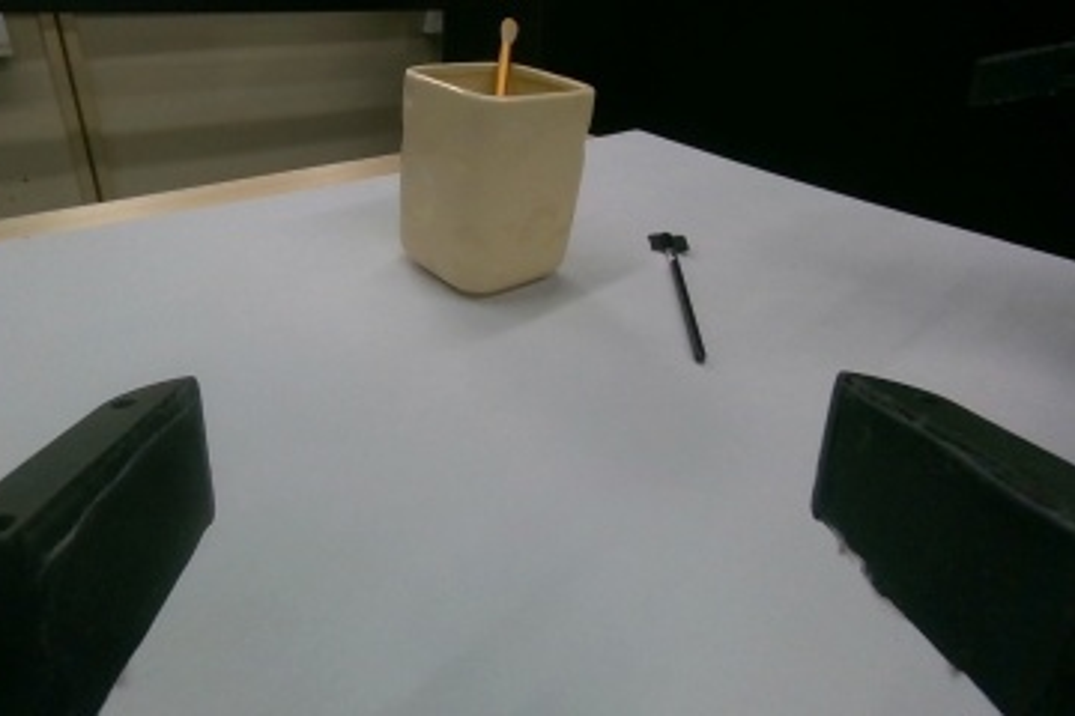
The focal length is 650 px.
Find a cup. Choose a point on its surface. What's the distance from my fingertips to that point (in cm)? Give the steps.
Where the fingertips would meet: at (507, 396), depth ~ 11.2 cm
Cup: at (494, 147), depth ~ 31.3 cm
Forward = object depth - fingertip depth = 31.3 - 11.2 = 20.1 cm
Right of the fingertips ~ 1.3 cm
Down from the fingertips ~ -10.8 cm
Total distance = sqrt(forward**2 + right**2 + down**2) = sqrt(20.1**2 + 1.3**2 + (-10.8)**2) = 22.9 cm
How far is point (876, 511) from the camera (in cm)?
8.1
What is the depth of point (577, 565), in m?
0.216
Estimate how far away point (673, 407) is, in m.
0.295
